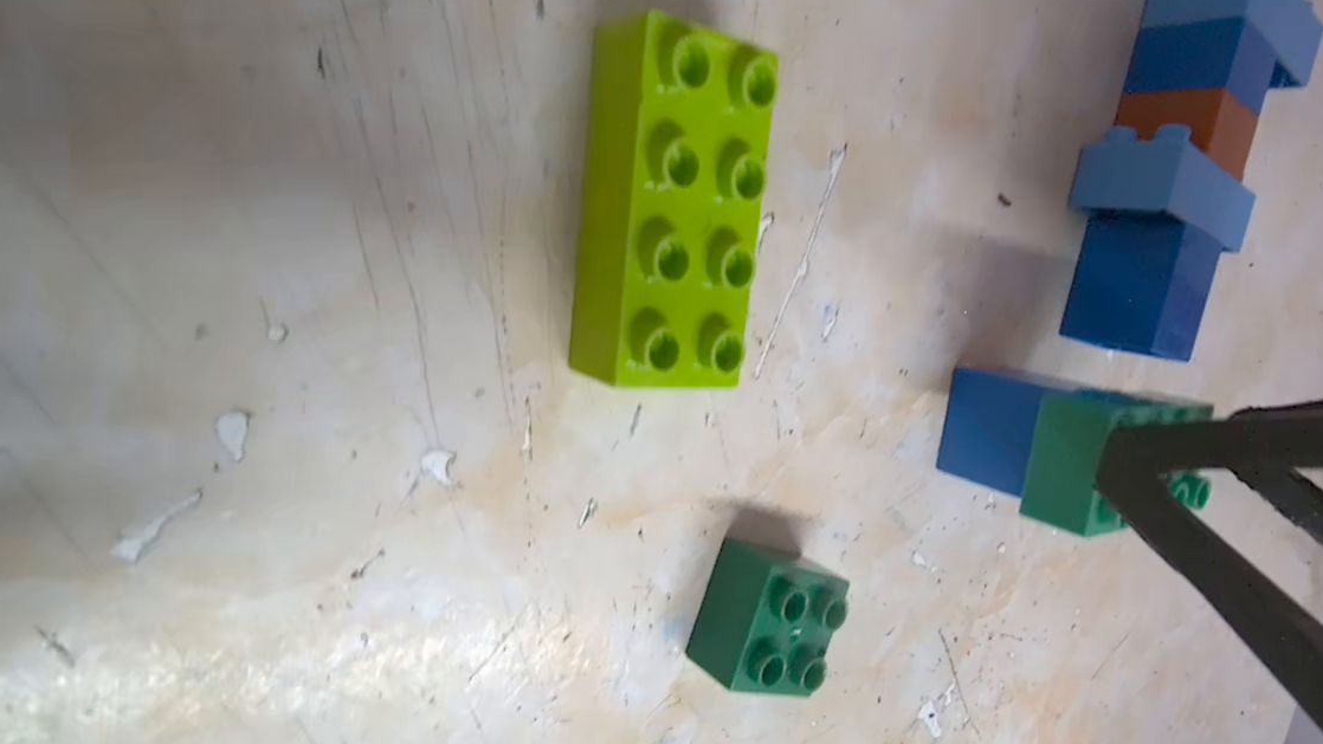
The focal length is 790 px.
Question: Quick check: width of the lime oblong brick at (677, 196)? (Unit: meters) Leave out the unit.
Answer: 0.035

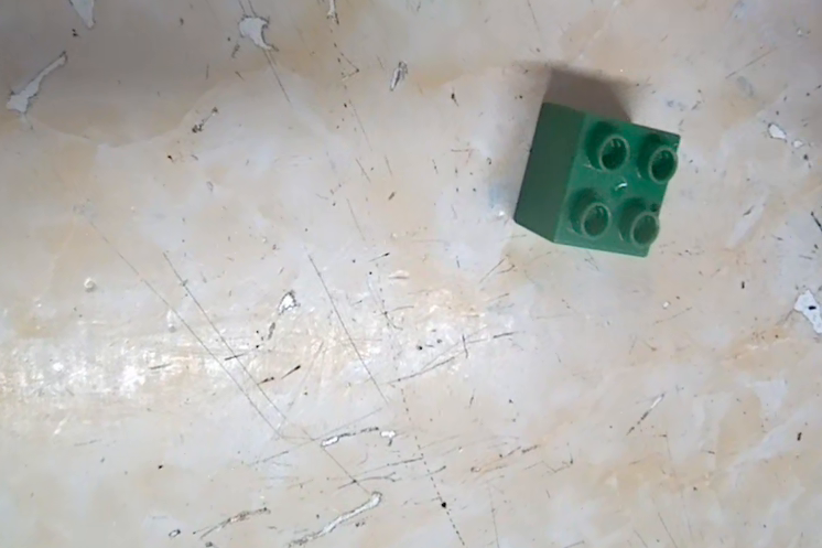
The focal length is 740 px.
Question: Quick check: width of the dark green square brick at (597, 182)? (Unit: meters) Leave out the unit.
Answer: 0.036

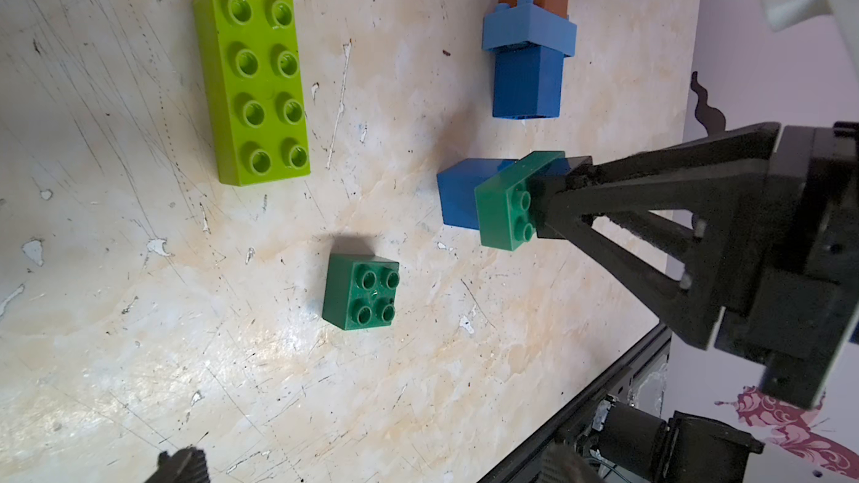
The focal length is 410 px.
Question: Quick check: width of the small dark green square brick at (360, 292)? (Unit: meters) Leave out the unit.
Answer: 0.036

